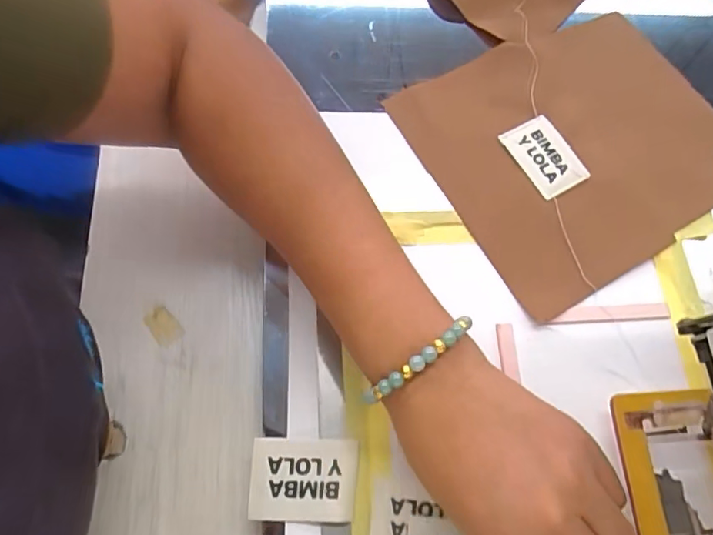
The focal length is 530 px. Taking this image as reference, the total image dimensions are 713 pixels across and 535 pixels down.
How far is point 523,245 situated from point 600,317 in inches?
2.62

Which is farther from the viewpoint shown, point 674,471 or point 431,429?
point 674,471

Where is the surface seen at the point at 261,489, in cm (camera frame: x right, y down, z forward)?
(-5.1, 11.9, 28.8)

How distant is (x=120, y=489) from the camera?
303 millimetres

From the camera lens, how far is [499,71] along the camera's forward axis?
388mm

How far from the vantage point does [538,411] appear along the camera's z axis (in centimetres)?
24.2

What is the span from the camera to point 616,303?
1.087 ft

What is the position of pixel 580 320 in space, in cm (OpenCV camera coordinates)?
(14.2, 3.4, 32.7)

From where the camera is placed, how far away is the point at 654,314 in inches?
12.98

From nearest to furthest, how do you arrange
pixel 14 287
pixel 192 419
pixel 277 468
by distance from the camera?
pixel 14 287
pixel 277 468
pixel 192 419

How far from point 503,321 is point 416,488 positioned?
0.112 metres

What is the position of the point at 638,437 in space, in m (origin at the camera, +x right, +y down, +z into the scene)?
(0.156, 0.094, 0.284)

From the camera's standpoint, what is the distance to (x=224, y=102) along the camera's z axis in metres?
0.267

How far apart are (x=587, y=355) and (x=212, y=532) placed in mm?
241

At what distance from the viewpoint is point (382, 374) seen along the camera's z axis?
25.7 cm

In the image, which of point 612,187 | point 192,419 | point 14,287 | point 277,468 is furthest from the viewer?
point 612,187

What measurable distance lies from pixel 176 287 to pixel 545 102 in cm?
28.9

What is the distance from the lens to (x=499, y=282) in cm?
33.3

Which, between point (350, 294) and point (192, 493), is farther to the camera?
point (192, 493)

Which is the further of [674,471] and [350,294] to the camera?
[674,471]

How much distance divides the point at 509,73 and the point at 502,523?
309 mm

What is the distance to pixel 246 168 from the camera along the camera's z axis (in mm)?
266

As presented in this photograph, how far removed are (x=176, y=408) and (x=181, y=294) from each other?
70 millimetres
